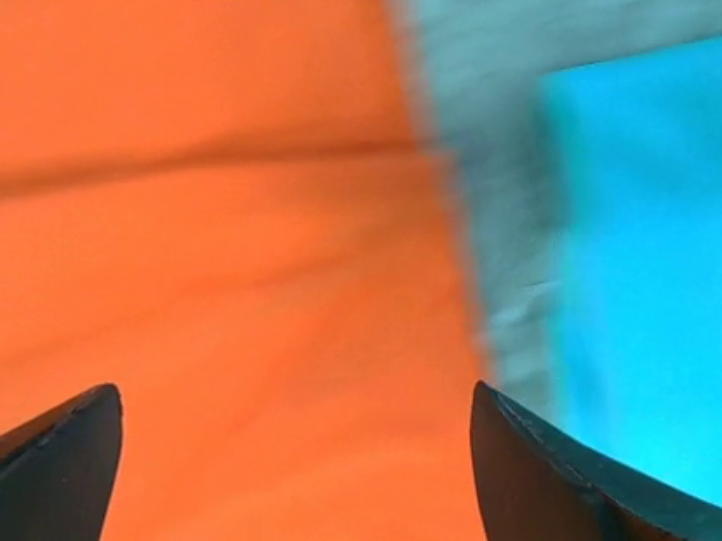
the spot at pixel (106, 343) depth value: 239mm
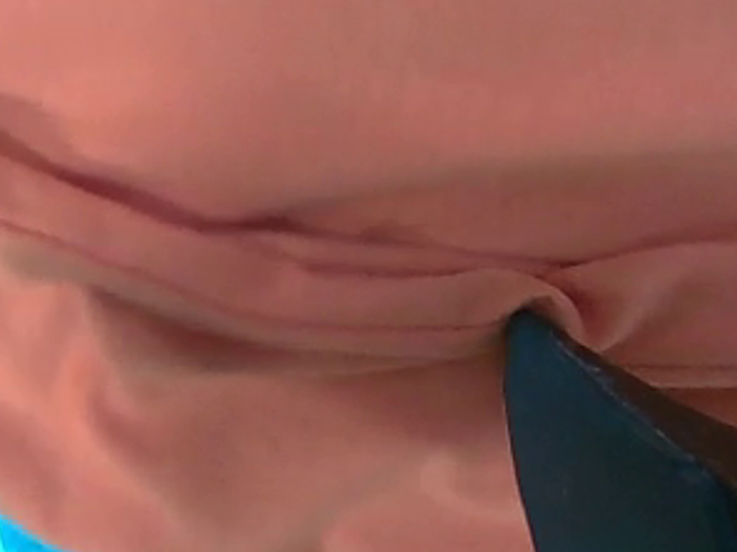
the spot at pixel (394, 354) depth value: 157mm
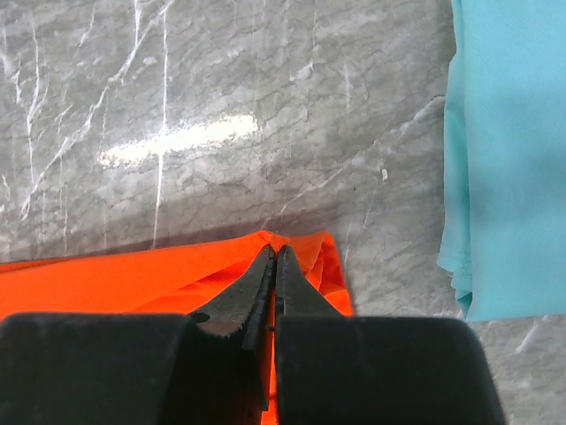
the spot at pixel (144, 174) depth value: 251mm
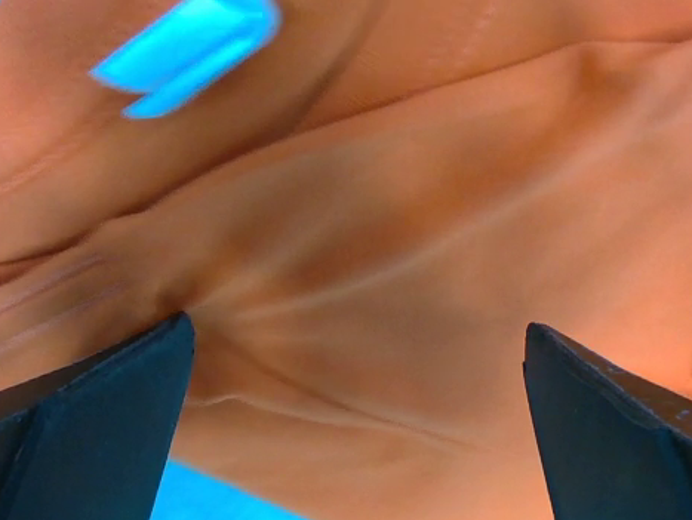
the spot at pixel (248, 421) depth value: 181mm
